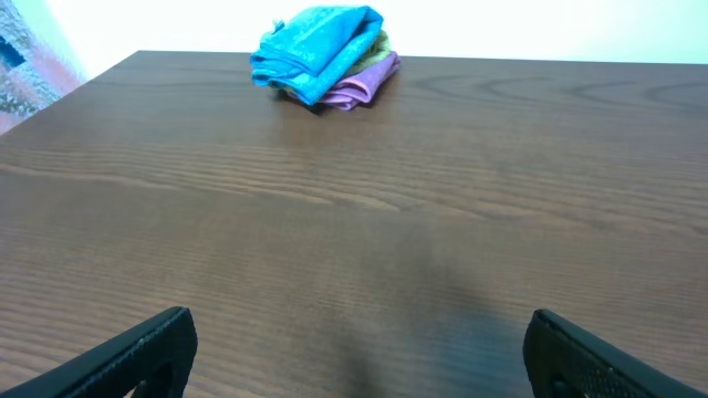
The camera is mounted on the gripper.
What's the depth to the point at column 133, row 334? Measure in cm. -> 7.4 centimeters
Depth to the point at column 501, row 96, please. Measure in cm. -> 46.8 centimeters
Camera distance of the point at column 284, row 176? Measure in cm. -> 37.1 centimeters
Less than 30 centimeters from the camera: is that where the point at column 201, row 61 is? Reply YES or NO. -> NO
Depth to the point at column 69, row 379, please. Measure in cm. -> 5.9 centimeters
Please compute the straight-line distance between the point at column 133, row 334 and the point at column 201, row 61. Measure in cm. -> 63.3 centimeters
